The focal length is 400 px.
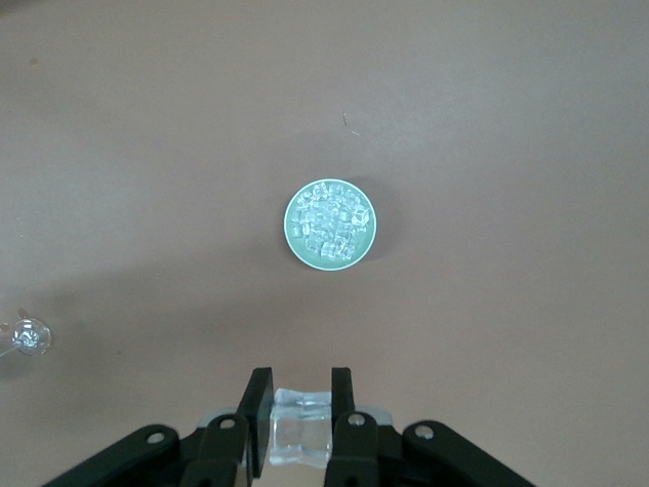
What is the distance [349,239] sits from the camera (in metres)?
0.597

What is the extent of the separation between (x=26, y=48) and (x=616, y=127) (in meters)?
0.899

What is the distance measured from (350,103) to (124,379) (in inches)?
23.97

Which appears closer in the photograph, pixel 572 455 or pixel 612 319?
pixel 612 319

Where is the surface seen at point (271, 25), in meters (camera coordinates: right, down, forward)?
(-0.078, -0.322, 0.582)

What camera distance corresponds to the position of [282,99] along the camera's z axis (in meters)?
0.600

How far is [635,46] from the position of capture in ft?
1.821

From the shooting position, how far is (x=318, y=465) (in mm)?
154

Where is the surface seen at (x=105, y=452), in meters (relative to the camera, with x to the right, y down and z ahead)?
(-0.058, 0.055, 0.104)

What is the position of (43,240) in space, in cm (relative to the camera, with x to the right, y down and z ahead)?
(-47.3, -0.5, 66.4)

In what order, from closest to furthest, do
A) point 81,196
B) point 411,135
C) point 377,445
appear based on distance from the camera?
point 377,445
point 411,135
point 81,196

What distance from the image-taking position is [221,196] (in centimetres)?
63.1

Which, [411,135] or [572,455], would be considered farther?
[572,455]

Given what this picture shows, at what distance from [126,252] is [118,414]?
0.303 meters

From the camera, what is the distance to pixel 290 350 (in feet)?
2.195

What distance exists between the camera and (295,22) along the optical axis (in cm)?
57.9

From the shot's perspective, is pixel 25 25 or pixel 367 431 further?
pixel 25 25

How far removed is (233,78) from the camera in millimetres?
599

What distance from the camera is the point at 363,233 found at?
23.18 inches

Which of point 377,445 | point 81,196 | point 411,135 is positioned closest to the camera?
point 377,445

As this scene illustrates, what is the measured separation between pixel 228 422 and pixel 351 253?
0.485m

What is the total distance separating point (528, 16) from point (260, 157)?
43.6cm

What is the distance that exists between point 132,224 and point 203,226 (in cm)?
11.9
